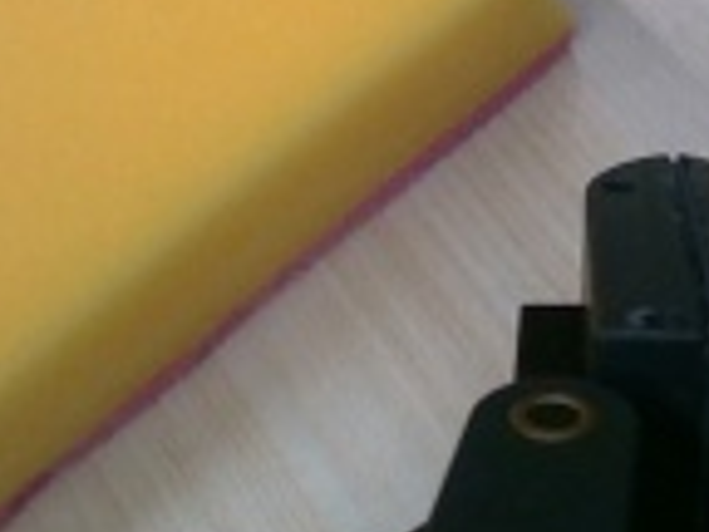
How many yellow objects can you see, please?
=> Just one.
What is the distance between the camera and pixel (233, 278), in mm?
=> 139mm.
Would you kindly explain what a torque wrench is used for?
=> A torque wrench is used to tighten a nut or bolt to a specific torque.
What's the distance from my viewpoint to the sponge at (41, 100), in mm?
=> 132mm.
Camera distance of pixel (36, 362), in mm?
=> 127mm.
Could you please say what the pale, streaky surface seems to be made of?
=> It seems to be made of light wood, or a material with a wood-grain look.
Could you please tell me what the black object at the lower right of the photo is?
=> It appears to be part of the gripper that the camera is mounted on.
